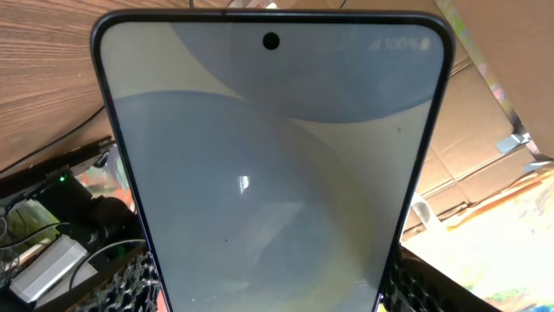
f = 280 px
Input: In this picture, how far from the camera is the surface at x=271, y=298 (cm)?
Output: 9.4 cm
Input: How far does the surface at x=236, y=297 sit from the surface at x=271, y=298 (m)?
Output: 0.012 m
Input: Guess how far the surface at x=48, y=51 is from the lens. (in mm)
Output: 252 mm
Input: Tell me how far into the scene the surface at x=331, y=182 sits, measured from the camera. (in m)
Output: 0.071 m
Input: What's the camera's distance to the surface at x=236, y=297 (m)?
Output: 0.094 m
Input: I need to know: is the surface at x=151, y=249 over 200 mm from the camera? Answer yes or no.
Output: no
